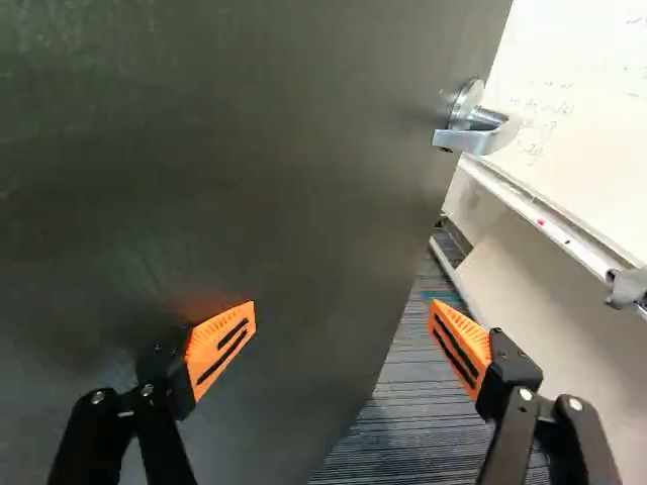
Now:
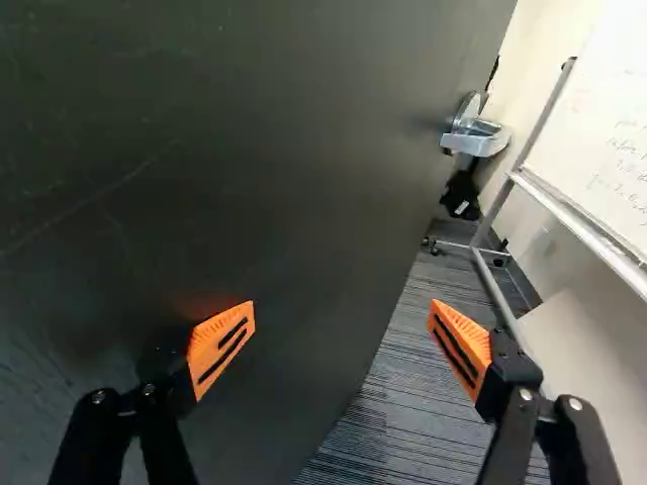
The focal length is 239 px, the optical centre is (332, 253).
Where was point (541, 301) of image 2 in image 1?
[472, 248]
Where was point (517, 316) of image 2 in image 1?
[454, 267]
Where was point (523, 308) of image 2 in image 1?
[458, 259]
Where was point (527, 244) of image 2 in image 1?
[457, 201]
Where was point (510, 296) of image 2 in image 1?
[446, 250]
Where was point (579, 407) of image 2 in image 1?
on the gripper
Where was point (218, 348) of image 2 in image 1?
on the gripper
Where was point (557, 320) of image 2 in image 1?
[484, 261]
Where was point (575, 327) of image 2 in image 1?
[497, 264]
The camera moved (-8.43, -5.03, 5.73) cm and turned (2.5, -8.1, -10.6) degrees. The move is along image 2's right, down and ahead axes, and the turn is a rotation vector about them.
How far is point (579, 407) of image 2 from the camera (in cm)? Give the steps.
Same point in image 1: it moves with the camera, so can't triangulate
Depth ~ 9.3 cm
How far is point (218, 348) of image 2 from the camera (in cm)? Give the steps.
Same point in image 1: it moves with the camera, so can't triangulate
Depth ~ 14.5 cm
